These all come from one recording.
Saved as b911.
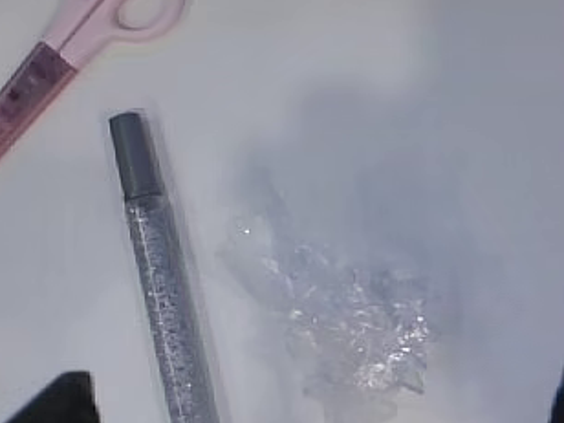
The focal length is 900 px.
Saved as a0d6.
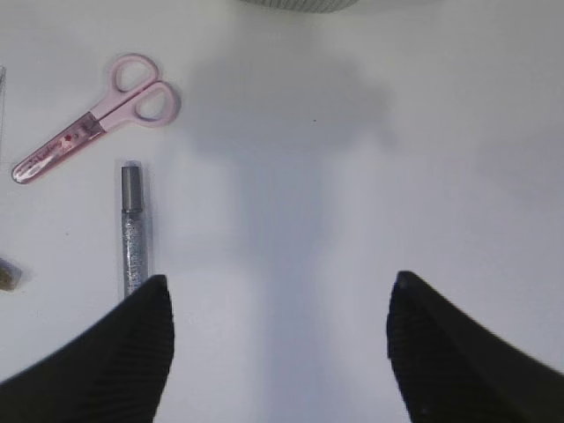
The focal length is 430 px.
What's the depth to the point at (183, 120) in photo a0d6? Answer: 31.4cm.
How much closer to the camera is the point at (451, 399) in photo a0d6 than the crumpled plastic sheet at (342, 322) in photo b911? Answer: 23.3cm.
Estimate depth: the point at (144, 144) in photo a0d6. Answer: 31.1cm.
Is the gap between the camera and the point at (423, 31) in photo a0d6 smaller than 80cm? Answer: Yes.
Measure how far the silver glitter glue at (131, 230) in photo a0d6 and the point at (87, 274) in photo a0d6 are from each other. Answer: 4.7cm.
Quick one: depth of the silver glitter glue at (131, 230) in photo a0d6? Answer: 30.1cm.
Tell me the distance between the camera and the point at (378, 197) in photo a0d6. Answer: 33.1cm.
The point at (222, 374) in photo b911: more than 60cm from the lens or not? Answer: No.
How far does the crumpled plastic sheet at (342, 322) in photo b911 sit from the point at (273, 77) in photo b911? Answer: 9.5cm.
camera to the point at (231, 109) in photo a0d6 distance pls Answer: 31.8cm.
